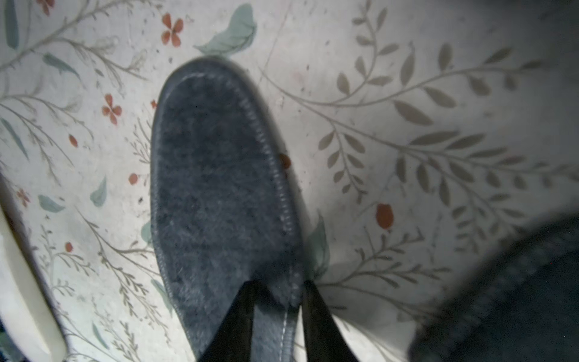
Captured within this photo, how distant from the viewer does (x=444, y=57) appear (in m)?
0.060

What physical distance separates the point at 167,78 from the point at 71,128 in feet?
0.268

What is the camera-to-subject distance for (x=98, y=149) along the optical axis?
118 mm

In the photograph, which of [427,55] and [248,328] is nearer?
[427,55]

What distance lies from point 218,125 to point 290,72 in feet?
0.119

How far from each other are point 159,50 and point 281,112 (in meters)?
0.063

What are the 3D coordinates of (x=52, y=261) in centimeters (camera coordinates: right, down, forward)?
(-18.9, 6.5, 16.8)

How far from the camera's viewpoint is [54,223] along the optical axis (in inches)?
6.03

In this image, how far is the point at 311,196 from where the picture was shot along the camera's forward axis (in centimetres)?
8.3

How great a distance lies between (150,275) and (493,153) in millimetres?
175

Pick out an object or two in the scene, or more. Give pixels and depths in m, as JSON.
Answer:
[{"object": "grey insole", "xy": [219, 175], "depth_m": 0.093}]

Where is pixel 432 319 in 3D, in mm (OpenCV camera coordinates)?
(59, 52, 79)

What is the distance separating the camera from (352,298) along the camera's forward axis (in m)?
0.088

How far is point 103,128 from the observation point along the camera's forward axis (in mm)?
113

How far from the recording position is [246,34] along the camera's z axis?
77 mm

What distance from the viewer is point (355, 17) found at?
6.5 centimetres

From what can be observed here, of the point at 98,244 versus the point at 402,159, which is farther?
the point at 98,244

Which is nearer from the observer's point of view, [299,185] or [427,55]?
[427,55]
